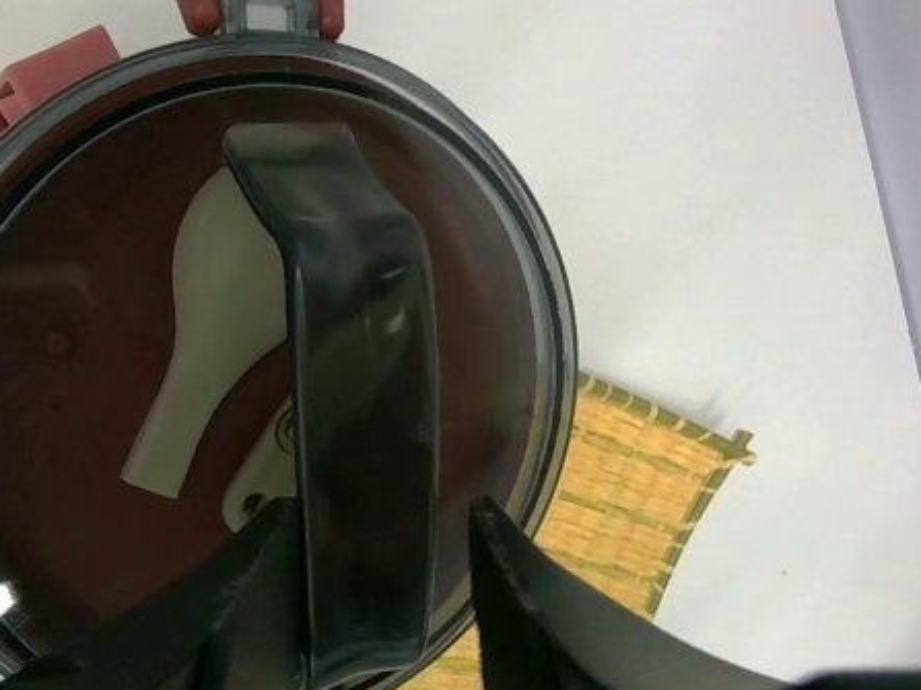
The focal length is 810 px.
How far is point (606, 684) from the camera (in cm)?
6.6
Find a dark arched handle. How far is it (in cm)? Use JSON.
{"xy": [361, 328], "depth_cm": 11.9}
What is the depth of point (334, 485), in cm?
12.4
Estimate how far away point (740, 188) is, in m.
0.455
